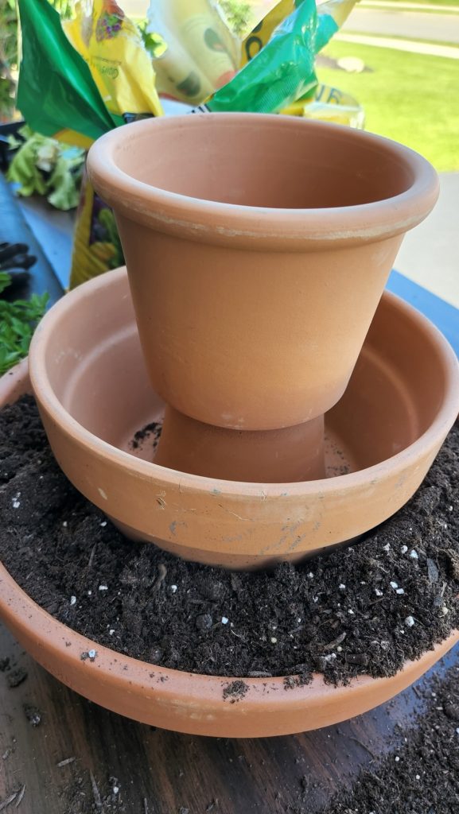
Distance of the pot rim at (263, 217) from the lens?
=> 359 mm
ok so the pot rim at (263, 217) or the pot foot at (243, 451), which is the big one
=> the pot rim
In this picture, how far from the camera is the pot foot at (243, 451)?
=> 515 mm
